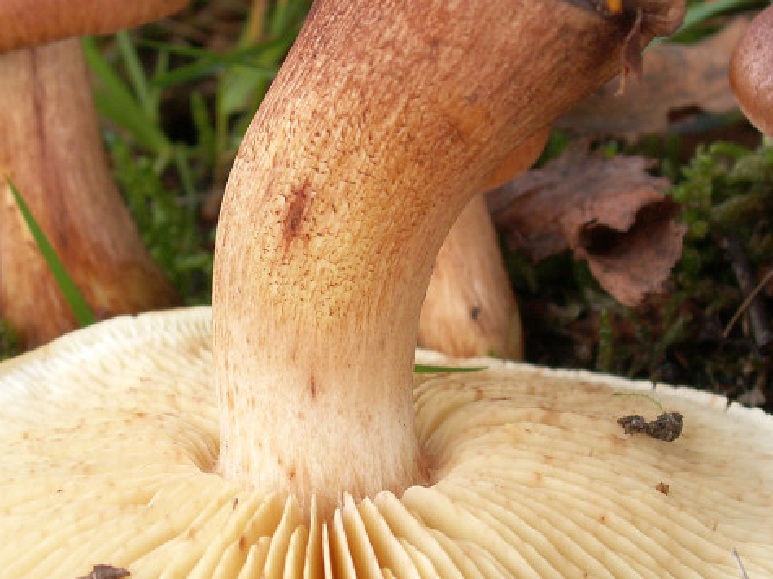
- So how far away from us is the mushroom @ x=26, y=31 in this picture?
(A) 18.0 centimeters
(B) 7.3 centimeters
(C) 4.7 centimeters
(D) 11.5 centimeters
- (A) 18.0 centimeters
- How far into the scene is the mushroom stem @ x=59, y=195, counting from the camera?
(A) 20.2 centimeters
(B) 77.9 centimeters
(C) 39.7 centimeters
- (A) 20.2 centimeters
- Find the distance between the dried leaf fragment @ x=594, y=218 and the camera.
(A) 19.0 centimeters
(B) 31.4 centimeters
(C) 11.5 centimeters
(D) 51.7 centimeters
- (A) 19.0 centimeters
